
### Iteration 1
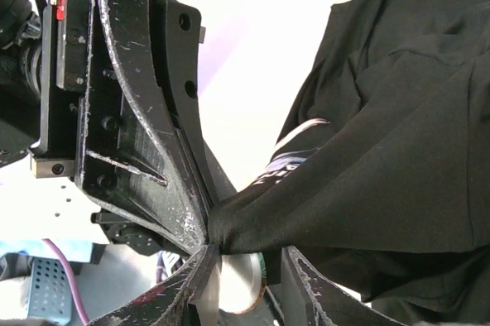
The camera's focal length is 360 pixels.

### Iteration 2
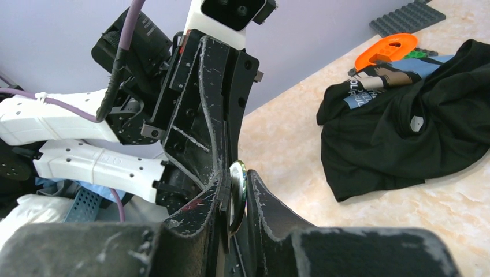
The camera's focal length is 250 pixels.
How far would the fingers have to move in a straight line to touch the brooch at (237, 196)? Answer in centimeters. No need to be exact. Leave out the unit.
2
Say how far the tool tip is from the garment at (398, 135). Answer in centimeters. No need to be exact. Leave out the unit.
34
